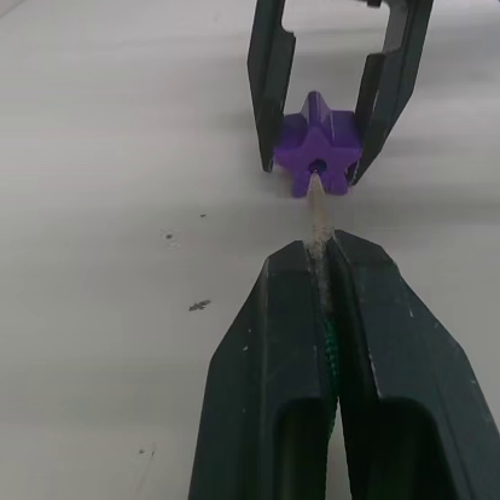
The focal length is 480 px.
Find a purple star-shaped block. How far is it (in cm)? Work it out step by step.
Position in the image: (318, 140)
Opposite edges: (280, 134), (353, 162)
Span in the image = √((353 − 280)² + (162 − 134)²) = 78 px
Physical span ≈ 2.8 cm
Distance from the camera = focal length × physical span / span in the image = 480 × 2.8 / 78 = 17.2 cm
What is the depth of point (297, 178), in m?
0.18
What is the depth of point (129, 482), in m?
0.12
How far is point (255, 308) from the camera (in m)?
0.07
